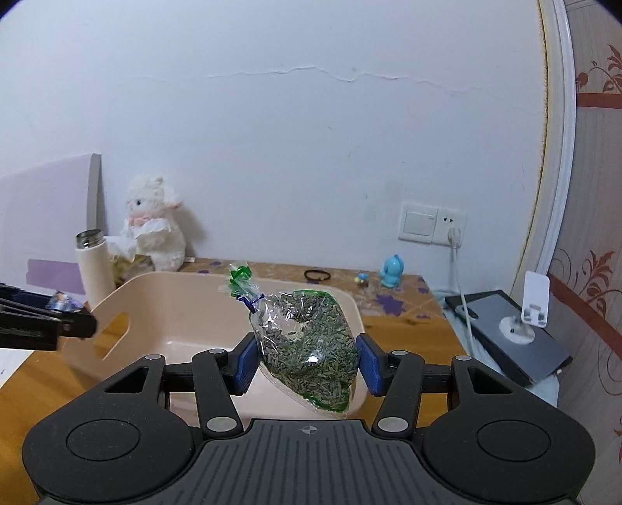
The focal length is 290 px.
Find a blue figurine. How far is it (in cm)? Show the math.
Pixel: (392, 270)
Opposite edges: (386, 286), (396, 254)
Apparent size = √((396 − 386)² + (286 − 254)²) = 34 px
True size ≈ 7.4 cm
Distance from the camera = focal length × true size ÷ apparent size = 290 × 7.4 ÷ 34 = 63.1 cm
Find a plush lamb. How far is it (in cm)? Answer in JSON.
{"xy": [152, 202], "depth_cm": 53.0}
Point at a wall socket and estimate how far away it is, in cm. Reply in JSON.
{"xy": [448, 218], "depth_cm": 63.0}
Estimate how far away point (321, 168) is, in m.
0.595
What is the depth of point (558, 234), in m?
0.567
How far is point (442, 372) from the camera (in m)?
0.086
